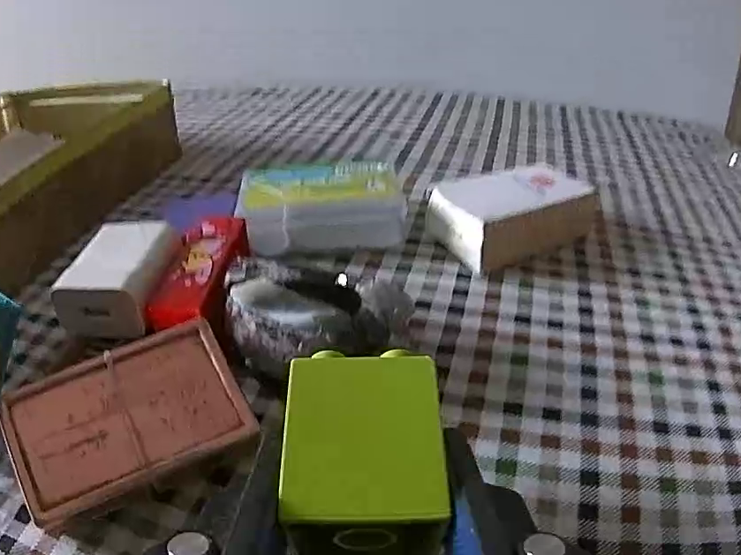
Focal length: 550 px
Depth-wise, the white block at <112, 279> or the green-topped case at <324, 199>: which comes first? white block
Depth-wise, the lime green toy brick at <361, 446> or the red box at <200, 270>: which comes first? lime green toy brick
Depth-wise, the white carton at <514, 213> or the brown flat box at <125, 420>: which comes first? brown flat box
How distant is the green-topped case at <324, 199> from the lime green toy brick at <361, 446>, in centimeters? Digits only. 15.7
